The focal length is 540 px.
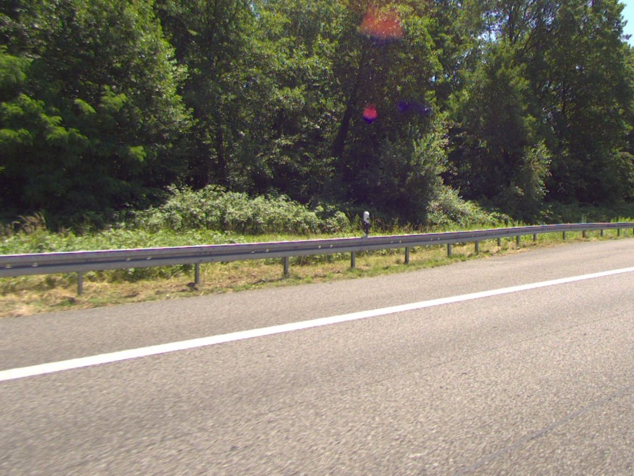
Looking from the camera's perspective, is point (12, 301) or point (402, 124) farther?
point (402, 124)

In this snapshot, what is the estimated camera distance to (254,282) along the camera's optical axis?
1015cm

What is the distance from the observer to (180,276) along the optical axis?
434 inches

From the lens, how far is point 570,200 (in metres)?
48.9

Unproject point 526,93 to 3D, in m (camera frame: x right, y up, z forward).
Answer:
(17.88, 11.77, 44.03)

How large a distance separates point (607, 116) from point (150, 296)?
59785 mm

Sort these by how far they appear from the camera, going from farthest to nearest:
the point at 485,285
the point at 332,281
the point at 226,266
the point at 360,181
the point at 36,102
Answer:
the point at 360,181 → the point at 36,102 → the point at 226,266 → the point at 332,281 → the point at 485,285

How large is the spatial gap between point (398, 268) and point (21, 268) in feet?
24.6

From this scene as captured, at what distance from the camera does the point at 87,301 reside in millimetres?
8285

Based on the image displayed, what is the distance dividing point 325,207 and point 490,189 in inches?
896

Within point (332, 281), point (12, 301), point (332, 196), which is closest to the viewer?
point (12, 301)

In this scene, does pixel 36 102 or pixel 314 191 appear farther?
pixel 314 191

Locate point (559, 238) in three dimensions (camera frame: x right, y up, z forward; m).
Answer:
(10.17, -0.02, 21.93)

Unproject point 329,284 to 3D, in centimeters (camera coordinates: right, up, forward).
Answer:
(24, -81, 996)

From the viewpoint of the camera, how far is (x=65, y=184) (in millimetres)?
24493

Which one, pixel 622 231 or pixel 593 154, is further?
pixel 593 154

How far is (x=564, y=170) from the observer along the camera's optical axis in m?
47.3

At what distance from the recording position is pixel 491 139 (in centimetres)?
4362

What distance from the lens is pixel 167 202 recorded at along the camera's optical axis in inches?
951

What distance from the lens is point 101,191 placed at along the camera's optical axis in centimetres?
2476

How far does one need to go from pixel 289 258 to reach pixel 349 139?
2942cm

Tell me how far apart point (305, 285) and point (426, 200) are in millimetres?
28636

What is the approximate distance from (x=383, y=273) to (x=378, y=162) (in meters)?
25.9
